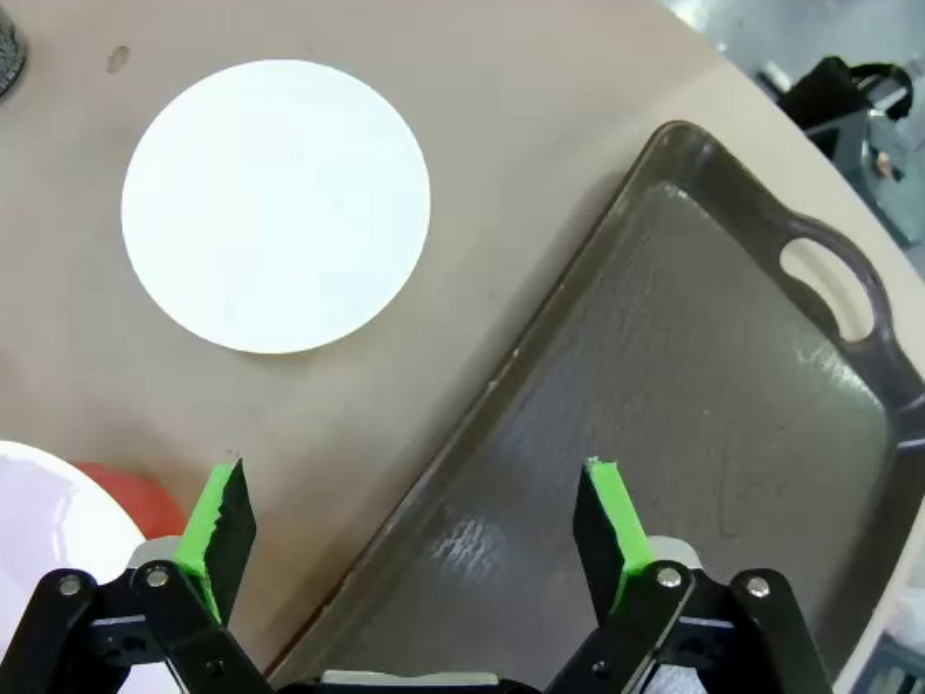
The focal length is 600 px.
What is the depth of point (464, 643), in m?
0.236
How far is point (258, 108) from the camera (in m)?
0.218
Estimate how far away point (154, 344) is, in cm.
24.2
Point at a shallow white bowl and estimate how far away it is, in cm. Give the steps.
Position in the image: (276, 204)
Edge pixels: (121, 206), (430, 206)
Size in pixels = 430 − 121 = 309 px
True size ≈ 11.5 cm
Distance = focal length × true size / size in pixels = 600 × 11.5 / 309 = 22.3 cm
